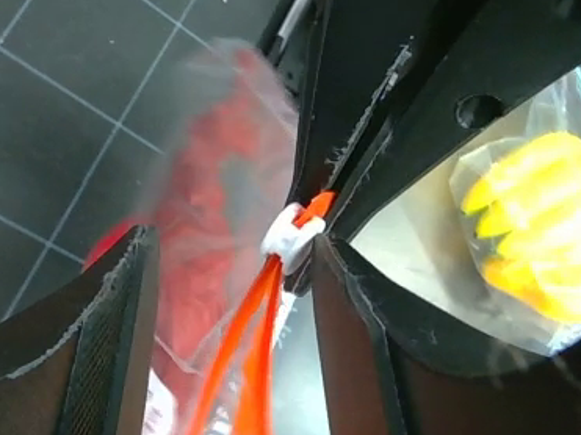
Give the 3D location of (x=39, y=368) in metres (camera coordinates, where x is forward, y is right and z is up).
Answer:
(0.067, -0.028, -0.017)

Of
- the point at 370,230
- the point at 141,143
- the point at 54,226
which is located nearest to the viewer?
the point at 54,226

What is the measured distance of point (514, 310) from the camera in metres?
0.670

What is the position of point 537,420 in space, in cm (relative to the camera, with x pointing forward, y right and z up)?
(4.7, 1.8, -1.4)

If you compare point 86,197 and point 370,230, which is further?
point 370,230

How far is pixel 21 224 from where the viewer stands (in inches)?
17.56

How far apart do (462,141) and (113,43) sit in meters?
0.412

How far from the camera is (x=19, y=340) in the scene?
7.8 cm

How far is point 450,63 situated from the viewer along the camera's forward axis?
0.393ft

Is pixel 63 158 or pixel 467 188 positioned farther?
pixel 467 188

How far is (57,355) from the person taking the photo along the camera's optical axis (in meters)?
0.073

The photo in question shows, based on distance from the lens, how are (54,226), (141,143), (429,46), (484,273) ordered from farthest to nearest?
1. (484,273)
2. (141,143)
3. (54,226)
4. (429,46)

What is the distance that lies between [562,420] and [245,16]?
0.544 meters

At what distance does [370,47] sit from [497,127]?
2.024 feet

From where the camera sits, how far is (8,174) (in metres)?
0.442

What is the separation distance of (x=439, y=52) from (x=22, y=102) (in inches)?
15.91

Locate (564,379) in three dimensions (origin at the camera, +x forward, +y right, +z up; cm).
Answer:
(4.3, 1.8, -1.1)

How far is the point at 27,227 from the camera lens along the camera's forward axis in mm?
448

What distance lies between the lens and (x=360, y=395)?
0.315ft

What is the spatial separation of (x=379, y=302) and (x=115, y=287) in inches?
1.80

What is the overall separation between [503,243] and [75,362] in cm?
59.7

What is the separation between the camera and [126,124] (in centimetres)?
48.9

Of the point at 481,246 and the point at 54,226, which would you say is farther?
the point at 481,246
